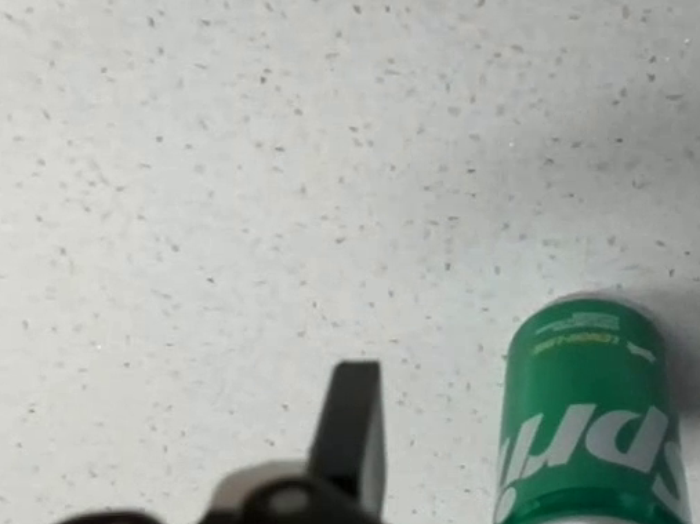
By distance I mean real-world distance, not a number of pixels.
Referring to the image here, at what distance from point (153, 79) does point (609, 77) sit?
0.443 ft

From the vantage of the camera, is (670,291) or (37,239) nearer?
(670,291)

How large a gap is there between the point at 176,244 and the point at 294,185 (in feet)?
0.162

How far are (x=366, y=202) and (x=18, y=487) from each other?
20.6 centimetres

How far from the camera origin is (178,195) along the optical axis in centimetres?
33.4

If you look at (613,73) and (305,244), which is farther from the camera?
(305,244)

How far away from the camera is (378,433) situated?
0.144 metres

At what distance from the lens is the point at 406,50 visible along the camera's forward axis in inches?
11.48

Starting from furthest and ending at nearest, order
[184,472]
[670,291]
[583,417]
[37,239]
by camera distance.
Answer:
[184,472], [37,239], [670,291], [583,417]

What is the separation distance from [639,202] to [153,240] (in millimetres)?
159

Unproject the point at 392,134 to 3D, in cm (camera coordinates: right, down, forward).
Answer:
(1.3, -3.9, 30.7)

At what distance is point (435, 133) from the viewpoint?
304 millimetres

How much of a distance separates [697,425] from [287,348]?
147mm

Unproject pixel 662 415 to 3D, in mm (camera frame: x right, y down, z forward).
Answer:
(91, 45, 286)

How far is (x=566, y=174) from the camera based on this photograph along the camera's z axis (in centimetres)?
30.2

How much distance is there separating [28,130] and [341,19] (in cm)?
10.9

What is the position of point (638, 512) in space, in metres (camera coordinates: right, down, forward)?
(0.074, 0.064, 0.251)

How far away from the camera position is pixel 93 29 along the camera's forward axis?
0.308 meters

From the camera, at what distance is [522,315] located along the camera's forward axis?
1.092ft

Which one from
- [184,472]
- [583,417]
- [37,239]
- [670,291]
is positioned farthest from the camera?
[184,472]

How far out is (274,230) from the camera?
33.4 centimetres

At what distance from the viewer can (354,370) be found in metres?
0.149

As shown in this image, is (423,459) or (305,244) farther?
(423,459)
